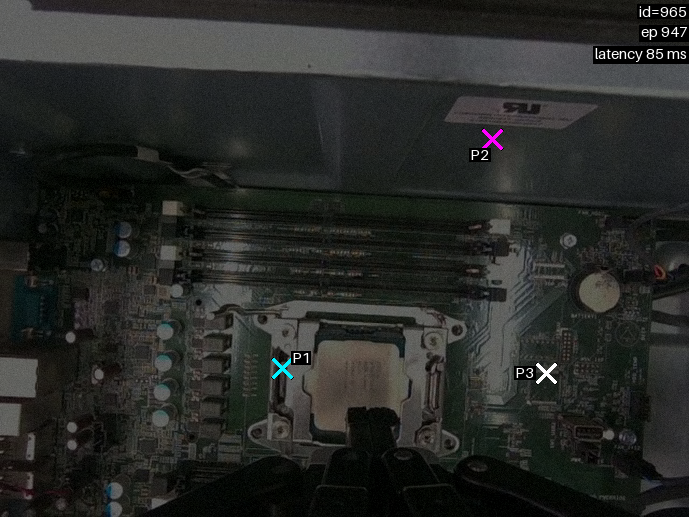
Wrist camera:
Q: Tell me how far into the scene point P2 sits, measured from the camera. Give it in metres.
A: 0.119 meters
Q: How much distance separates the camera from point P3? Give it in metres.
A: 0.208 meters
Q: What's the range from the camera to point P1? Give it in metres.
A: 0.203 meters
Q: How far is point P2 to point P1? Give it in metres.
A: 0.139 meters
